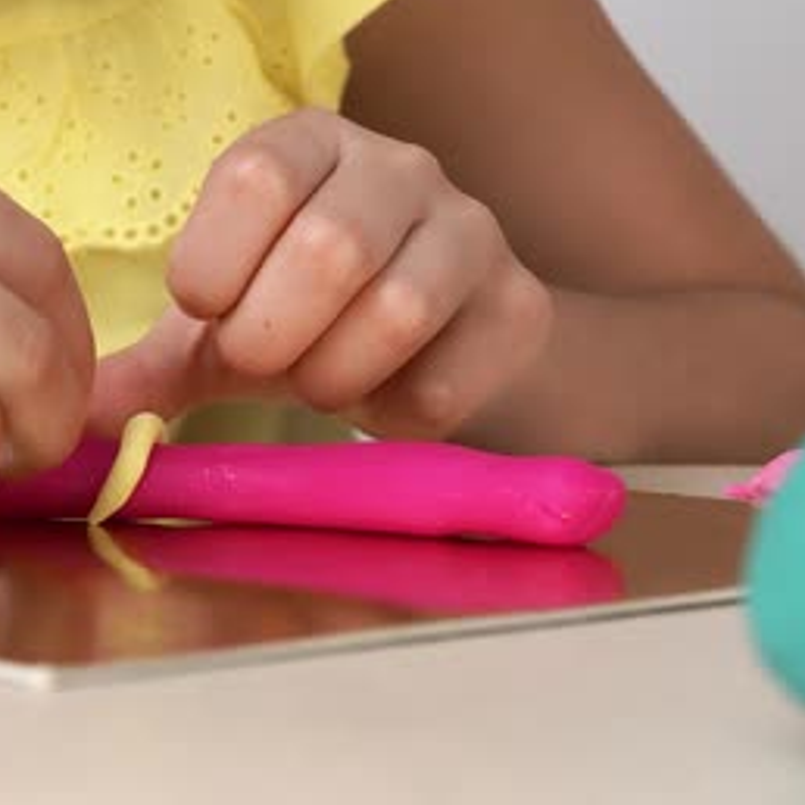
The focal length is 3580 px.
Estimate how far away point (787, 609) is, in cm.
42.6
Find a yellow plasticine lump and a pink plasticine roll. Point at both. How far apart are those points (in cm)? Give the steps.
Yellow plasticine lump: pixel (126, 466), depth ≈ 61.1 cm
Pink plasticine roll: pixel (329, 491), depth ≈ 60.1 cm
Offset across the image ≈ 3.5 cm
Depth offset = 61.1 − 60.1 = 1.0 cm
Straight-line distance = √(offset across the image² + depth offset²) = √(3.5² + 1.0²) = 3.6 cm
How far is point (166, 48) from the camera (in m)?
0.881
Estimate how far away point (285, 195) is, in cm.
63.2
